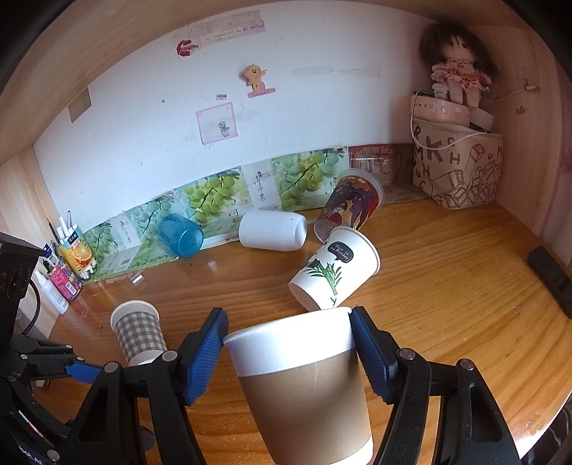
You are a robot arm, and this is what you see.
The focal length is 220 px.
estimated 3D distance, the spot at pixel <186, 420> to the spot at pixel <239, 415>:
15.7 cm
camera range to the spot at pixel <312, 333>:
8.2 cm
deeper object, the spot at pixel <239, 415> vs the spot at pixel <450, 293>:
the spot at pixel <450, 293>
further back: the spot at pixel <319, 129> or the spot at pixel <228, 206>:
the spot at pixel <228, 206>
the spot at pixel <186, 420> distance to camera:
4.5 cm
